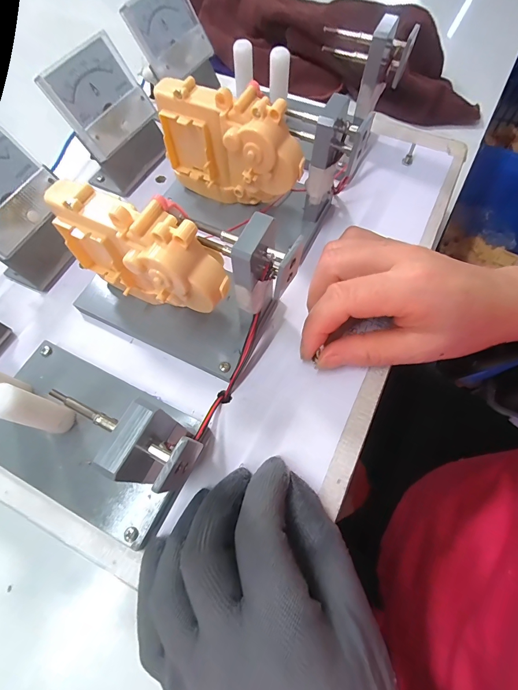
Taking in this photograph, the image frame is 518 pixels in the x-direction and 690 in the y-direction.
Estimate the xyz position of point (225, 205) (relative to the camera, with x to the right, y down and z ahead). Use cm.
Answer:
(-2.6, -10.8, 25.6)

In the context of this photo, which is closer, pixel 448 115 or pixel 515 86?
pixel 448 115

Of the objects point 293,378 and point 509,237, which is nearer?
point 293,378

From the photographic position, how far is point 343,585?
146mm

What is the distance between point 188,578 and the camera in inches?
5.43

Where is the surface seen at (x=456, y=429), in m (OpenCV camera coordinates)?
(0.284, 0.121, 0.477)

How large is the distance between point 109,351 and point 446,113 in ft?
1.514

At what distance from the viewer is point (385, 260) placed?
184 mm

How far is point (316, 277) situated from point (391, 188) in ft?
0.452

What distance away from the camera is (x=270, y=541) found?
5.37 inches

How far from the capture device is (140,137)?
261 millimetres

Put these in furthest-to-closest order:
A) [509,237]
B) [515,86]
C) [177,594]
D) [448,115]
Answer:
1. [515,86]
2. [509,237]
3. [448,115]
4. [177,594]

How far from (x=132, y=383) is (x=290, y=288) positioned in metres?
0.123

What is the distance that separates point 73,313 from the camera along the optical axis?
0.749 feet

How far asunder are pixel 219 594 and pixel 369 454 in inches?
15.98

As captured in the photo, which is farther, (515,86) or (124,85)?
(515,86)

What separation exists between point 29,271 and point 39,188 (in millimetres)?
55

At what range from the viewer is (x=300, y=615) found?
12.6cm

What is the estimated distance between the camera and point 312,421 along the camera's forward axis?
7.77 inches

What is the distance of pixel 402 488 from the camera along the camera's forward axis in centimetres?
46.8

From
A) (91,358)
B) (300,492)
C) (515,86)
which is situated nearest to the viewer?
(300,492)

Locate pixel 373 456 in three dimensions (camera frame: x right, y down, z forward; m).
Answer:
(0.170, 0.165, 0.491)

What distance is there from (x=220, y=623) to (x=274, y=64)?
1.138ft
